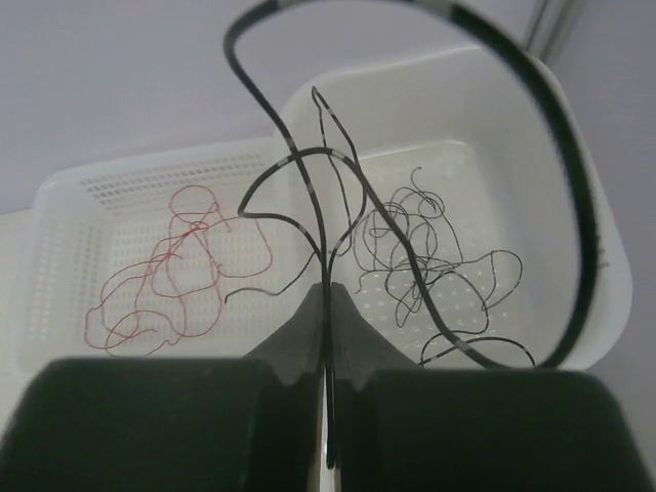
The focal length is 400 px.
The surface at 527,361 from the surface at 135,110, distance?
20 inches
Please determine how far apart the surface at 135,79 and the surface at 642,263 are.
20 inches
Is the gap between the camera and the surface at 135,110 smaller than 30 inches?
yes
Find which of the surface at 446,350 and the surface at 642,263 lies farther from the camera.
the surface at 446,350
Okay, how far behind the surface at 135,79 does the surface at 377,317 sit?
3 inches
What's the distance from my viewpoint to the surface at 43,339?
19 inches
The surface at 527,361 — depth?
16 inches
